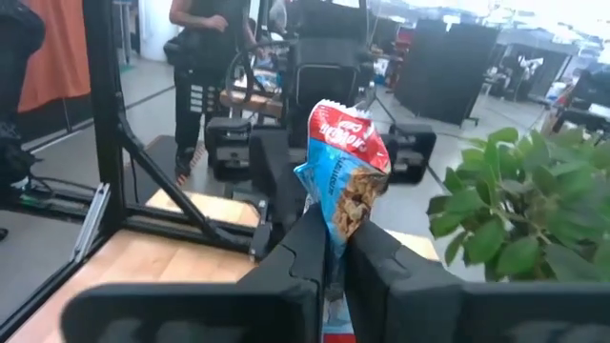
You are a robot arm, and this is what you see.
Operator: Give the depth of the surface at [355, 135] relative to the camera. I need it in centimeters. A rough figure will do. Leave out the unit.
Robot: 9
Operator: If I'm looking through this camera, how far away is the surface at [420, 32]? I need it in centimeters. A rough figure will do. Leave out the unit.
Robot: 479
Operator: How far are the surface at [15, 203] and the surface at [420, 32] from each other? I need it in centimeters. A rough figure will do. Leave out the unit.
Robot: 531
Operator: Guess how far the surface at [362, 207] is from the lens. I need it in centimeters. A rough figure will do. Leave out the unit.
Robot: 8
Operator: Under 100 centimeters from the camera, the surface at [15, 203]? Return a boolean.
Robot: True
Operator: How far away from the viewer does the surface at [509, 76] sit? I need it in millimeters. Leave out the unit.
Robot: 4646
